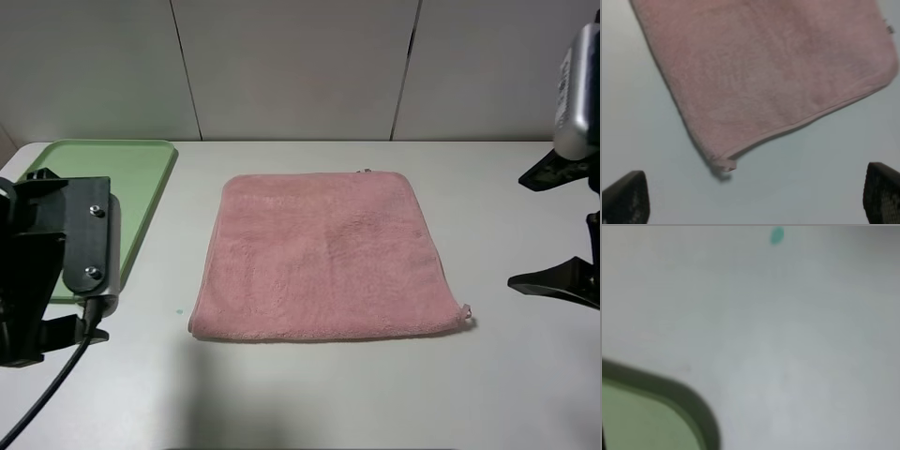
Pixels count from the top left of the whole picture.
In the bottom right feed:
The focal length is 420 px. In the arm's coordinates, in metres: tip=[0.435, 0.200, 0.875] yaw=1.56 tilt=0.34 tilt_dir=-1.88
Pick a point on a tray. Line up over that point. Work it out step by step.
Tray: pixel (694, 405)
Going straight down, the gripper lands at: (874, 296)
Gap right in the image ~ -0.112 m
Gap up in the image ~ -0.085 m
Image right, in the arm's axes = (cos(yaw), sin(yaw)) = (cos(1.56), sin(1.56)) = (0.011, 1.000)
Image up, in the arm's axes = (-sin(yaw), cos(yaw)) = (-1.000, 0.011)
Move = gap right * image right + gap up * image up = -0.112 * (0.011, 1.000) + (-0.085) * (-1.000, 0.011) = (0.084, -0.113) m
Goal = tip + move = (0.435, 0.200) + (0.084, -0.113) = (0.519, 0.087) m
Length of the move = sqrt(0.084**2 + (-0.113)**2) = 0.141 m
Lined up to begin with (within 0.02 m)? 0.141 >= 0.02, so no
